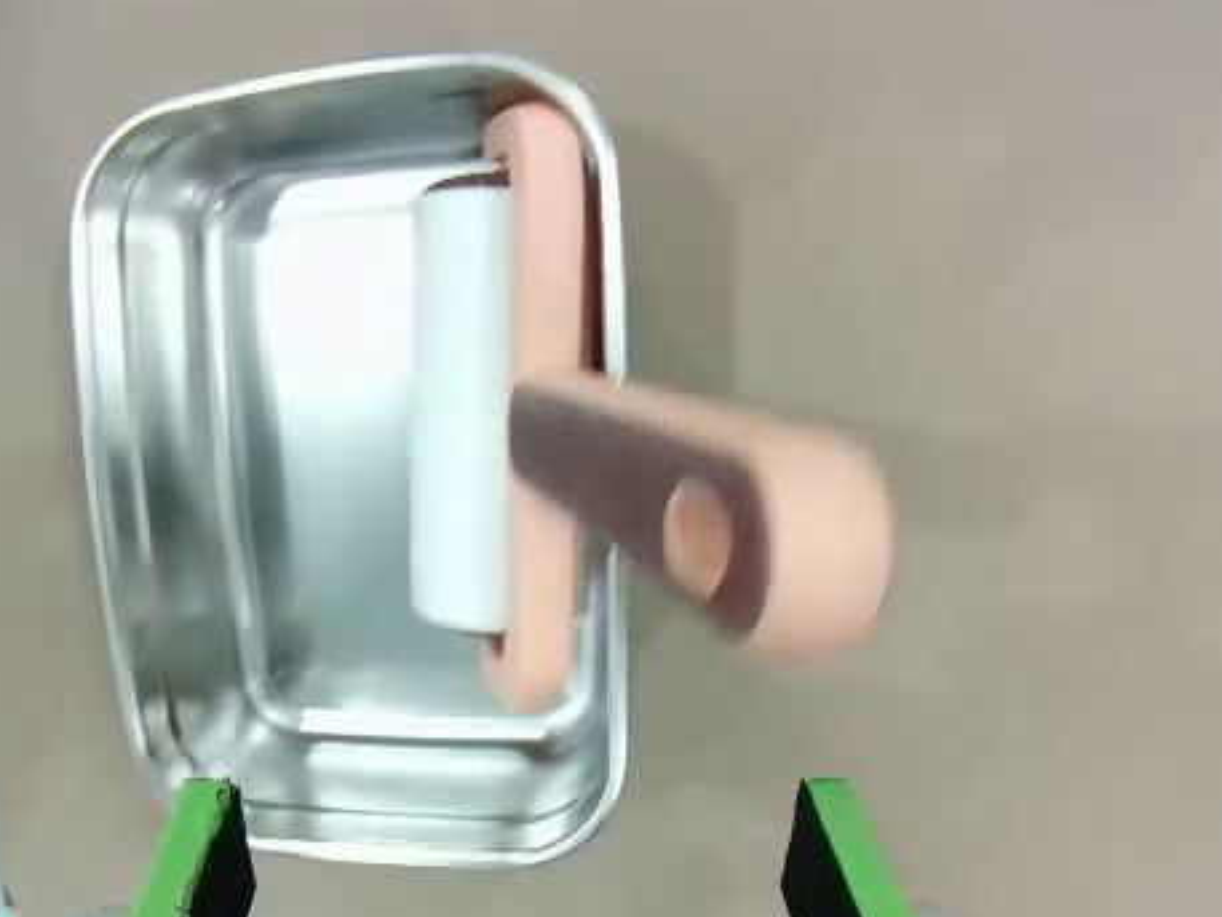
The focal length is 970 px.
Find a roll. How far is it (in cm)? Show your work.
Position in the image: (461, 354)
Endpoints: (457, 629), (463, 180)
Size in pixels = √((463 − 457)² + (629 − 180)²) = 449 px
True size ≈ 10.2 cm
Depth = focal length × true size / size in pixels = 970 × 10.2 / 449 = 22.0 cm
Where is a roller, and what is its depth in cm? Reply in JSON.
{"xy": [758, 514], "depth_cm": 9.6}
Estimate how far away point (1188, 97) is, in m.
0.206
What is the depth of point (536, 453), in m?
0.175
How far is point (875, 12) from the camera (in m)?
0.216
